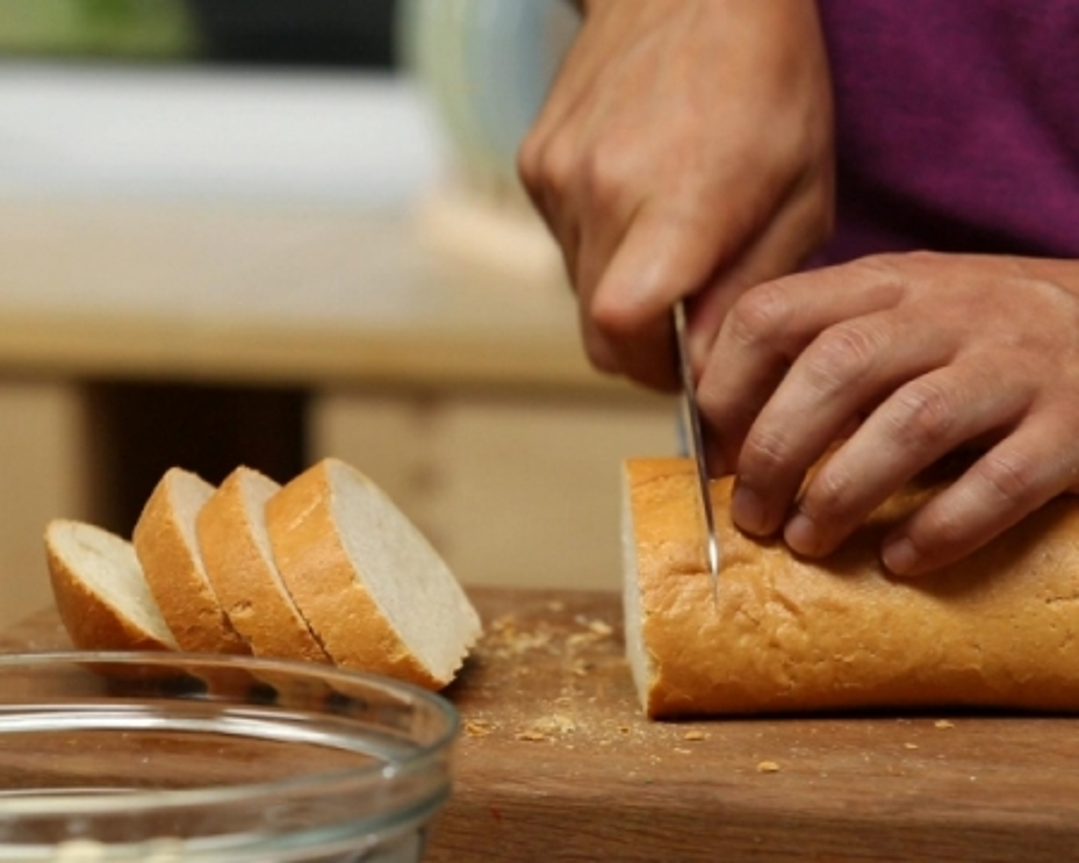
> What's the range from the camera to the knife at (696, 444) in centimetres? Roughly is fine. Return JSON.
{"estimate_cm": 86}
> Estimate the real-world distance between the knife at (696, 444) and the bread slice at (368, 578). (in centimetres) Roughly is fine. Return JSON.
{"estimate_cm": 10}
> Estimate how far point (372, 516) lies from point (1073, 37) in the physical scene. (in centimetres) Roughly is fine. Return JSON.
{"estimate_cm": 27}
> Give me the depth of the bread slice at (368, 578). (in centimetres) Roughly is fine. Return JSON.
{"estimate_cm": 87}
> How long would a straight line from point (749, 358) to point (557, 679) be in centimetres? Roughly is fine. Return JSON.
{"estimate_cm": 12}
